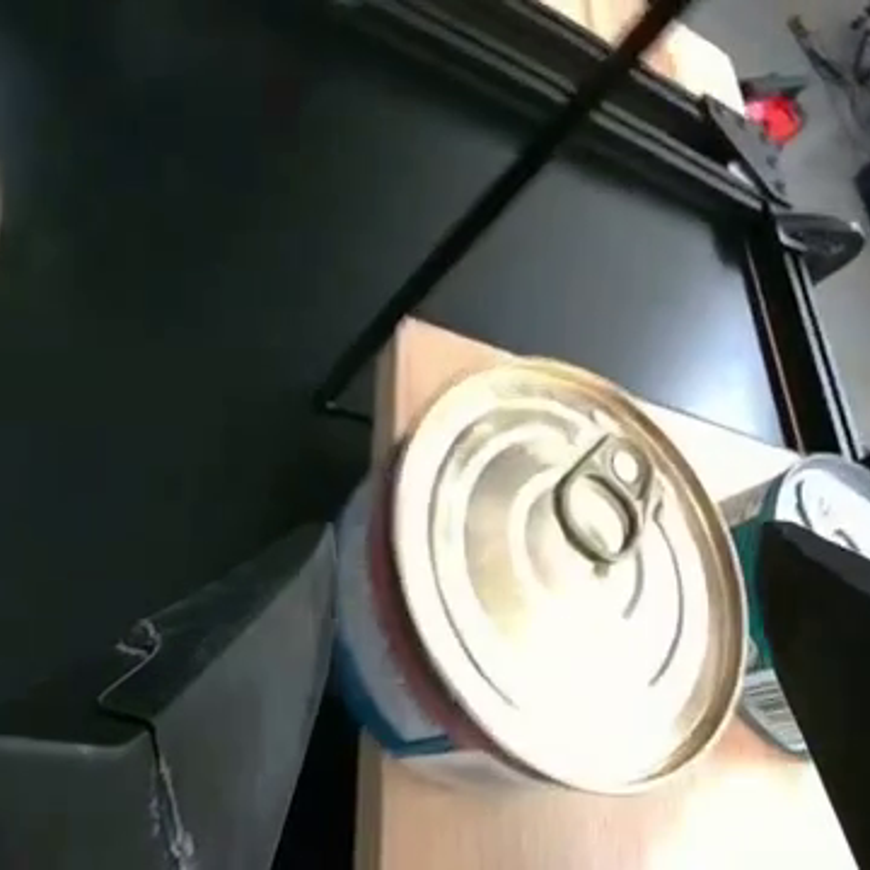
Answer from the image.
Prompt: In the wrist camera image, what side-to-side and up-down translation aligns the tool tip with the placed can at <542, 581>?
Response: Left by 0.1 centimeters, then down by 2.4 centimeters.

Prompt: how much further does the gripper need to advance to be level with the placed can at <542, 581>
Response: 3.5 centimeters.

